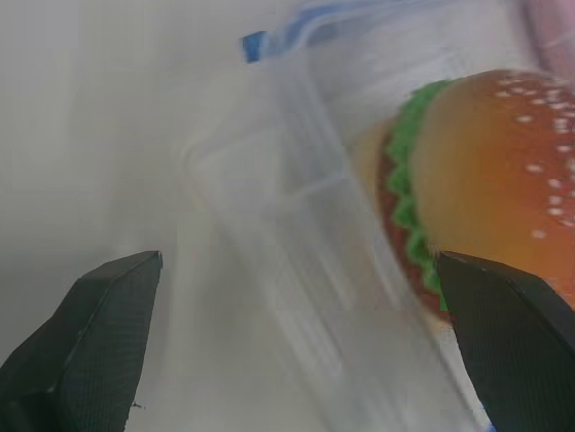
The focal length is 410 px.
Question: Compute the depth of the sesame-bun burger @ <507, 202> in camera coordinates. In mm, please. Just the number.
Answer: 120

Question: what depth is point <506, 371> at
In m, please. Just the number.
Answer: 0.074

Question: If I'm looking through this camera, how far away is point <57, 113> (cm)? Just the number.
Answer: 10.4

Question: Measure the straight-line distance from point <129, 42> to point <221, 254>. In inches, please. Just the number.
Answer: 2.6

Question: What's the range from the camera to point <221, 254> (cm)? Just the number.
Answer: 12.0

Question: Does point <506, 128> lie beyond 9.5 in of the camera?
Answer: No.

